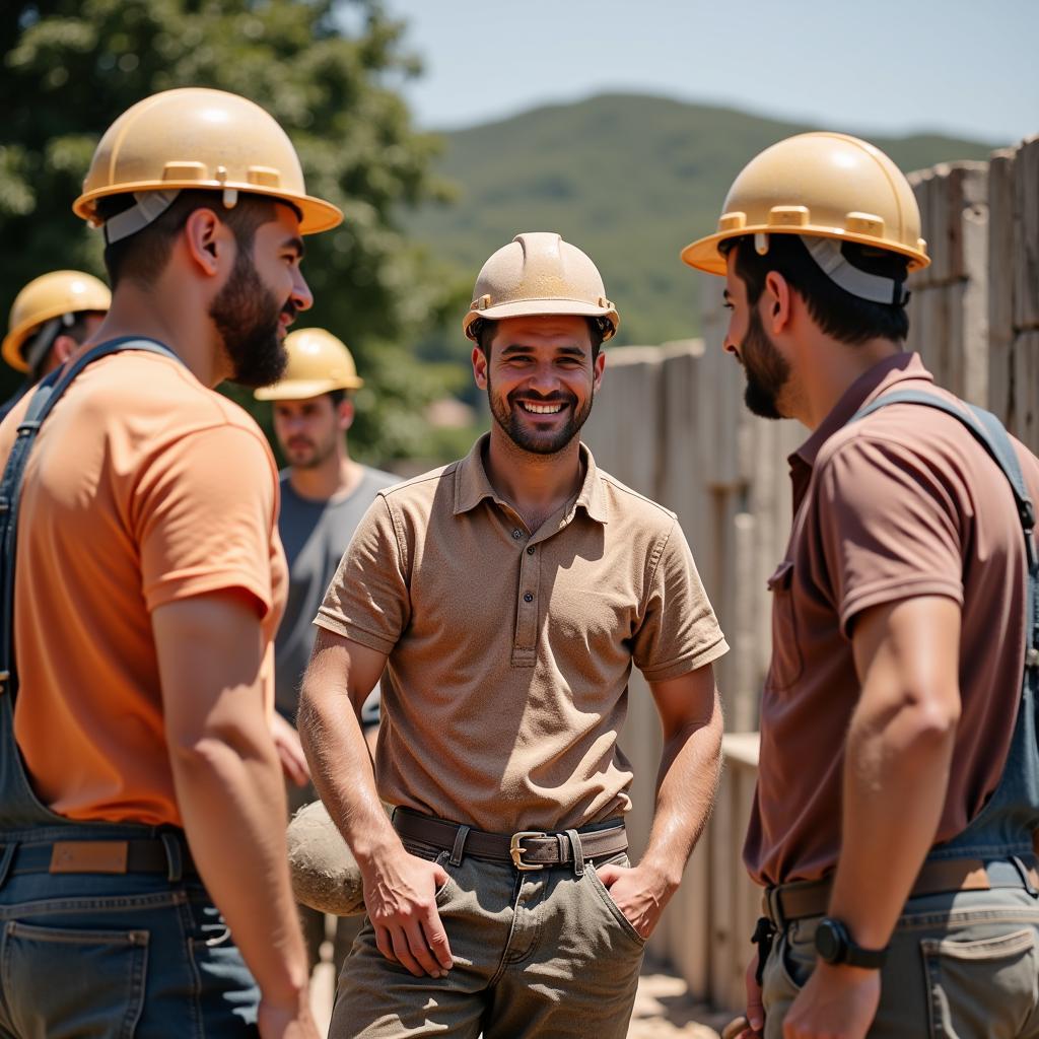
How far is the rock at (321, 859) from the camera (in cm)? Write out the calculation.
Endpoints: (318, 799), (334, 916)
Actual span ≈ 30.8 cm
Span in pixels = √((334 - 318)² + (916 - 799)²) = 118 px
Focal length ≈ 1430 px
Distance from the camera = focal length × actual span / span in pixels = 1430 × 30.8 / 118 = 373.3 cm
